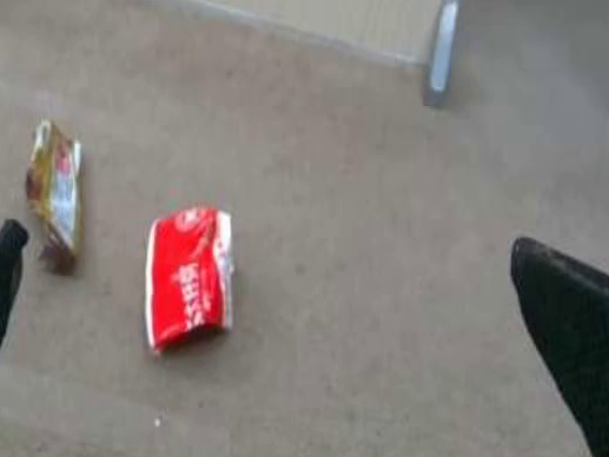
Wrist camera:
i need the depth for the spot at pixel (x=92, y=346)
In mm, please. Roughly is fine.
542 mm
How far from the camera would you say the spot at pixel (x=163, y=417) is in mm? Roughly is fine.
509 mm
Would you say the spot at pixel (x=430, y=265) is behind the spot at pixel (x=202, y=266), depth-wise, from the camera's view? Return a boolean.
true
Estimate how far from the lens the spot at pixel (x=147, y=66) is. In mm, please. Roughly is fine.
969 mm
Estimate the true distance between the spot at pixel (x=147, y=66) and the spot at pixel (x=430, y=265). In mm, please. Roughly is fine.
533 mm
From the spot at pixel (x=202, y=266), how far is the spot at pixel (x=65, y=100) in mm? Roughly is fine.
397 mm
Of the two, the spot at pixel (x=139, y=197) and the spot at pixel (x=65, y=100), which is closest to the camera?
the spot at pixel (x=139, y=197)
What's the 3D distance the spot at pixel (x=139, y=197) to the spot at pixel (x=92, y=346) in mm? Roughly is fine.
214 mm
